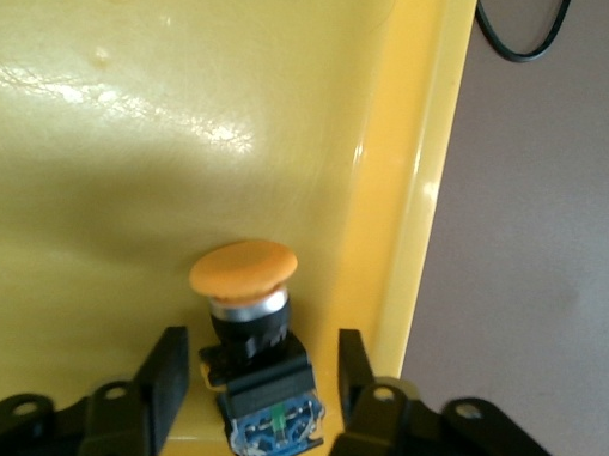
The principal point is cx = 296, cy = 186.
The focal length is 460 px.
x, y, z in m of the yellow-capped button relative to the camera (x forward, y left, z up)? 0.162, 0.020, -0.030
